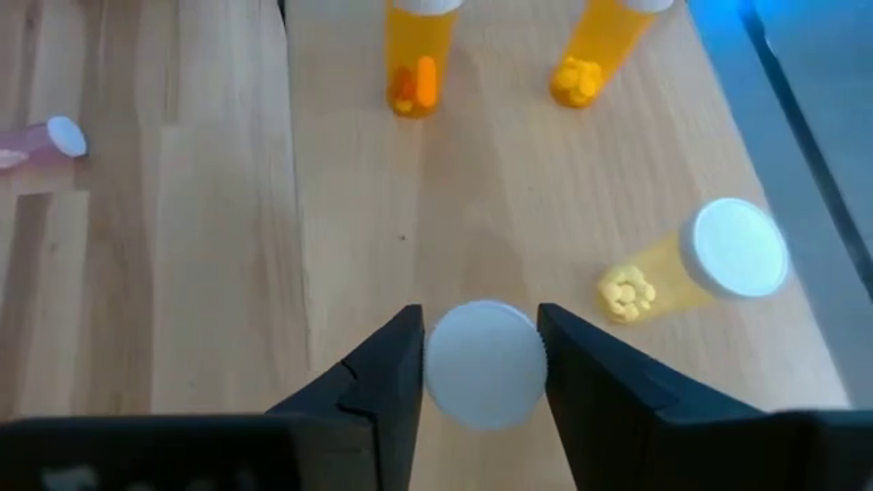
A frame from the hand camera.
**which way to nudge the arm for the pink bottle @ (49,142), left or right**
Left

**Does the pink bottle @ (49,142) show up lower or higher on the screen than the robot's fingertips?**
Higher

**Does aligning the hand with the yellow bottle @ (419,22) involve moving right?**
No

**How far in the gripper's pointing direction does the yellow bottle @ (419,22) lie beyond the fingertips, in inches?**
2.3 in

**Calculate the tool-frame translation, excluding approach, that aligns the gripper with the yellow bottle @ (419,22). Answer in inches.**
Left: 0.7 in; up: 2.9 in

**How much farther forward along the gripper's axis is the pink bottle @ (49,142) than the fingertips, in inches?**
7.7 in

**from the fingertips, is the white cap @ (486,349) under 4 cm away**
Yes

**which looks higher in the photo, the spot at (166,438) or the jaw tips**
The jaw tips

